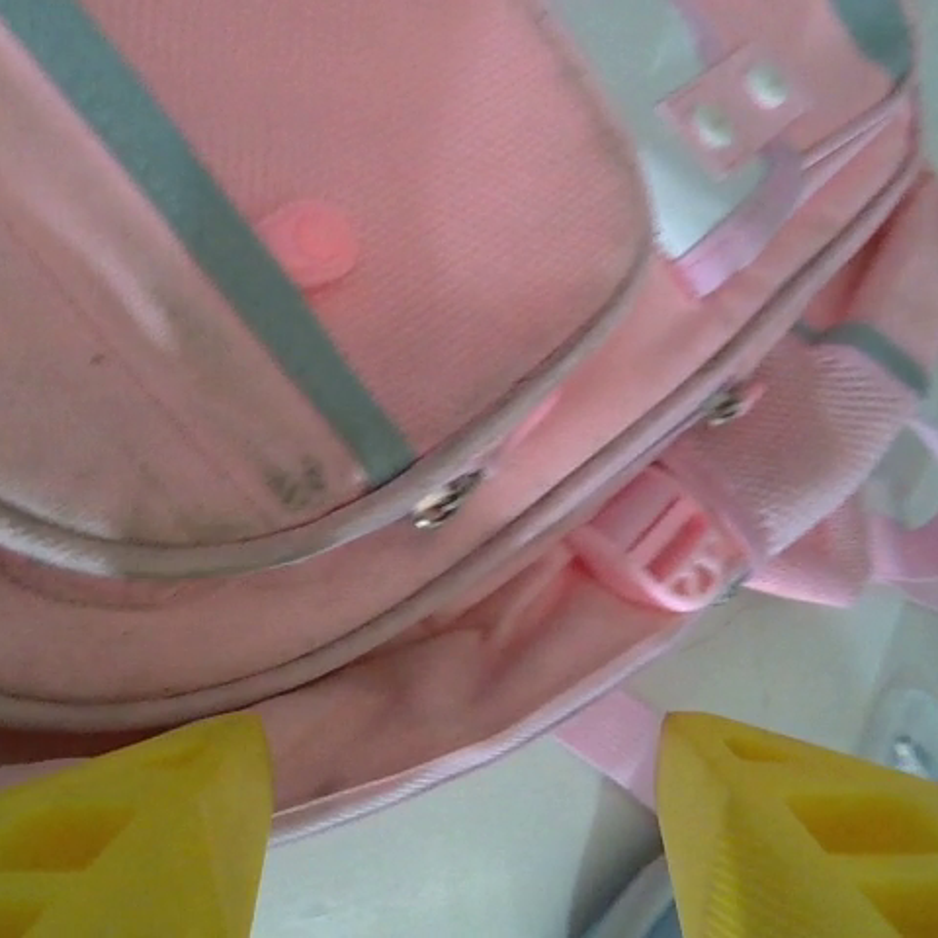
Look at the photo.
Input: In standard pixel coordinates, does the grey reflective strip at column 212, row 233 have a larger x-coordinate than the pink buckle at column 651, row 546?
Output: No
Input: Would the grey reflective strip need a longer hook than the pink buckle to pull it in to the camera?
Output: No
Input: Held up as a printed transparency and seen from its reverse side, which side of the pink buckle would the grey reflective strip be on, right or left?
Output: Right
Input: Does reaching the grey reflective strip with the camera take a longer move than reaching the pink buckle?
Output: No
